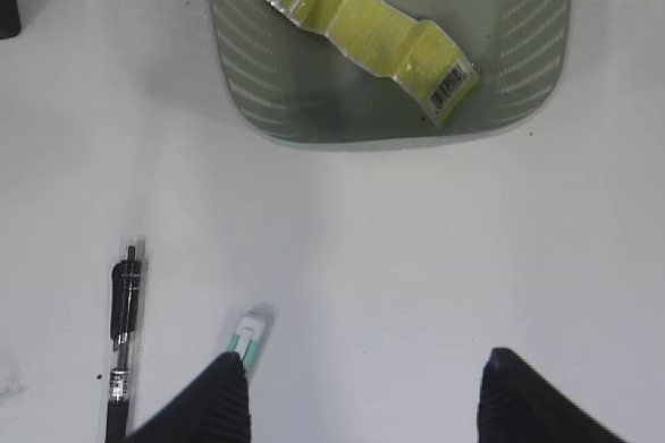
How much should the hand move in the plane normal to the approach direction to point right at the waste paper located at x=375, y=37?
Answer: right: 0.014 m, then up: 0.052 m
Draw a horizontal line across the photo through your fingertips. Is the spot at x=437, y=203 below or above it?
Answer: above
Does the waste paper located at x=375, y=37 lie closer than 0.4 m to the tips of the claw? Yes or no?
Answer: yes
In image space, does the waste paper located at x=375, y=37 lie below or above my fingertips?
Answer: above
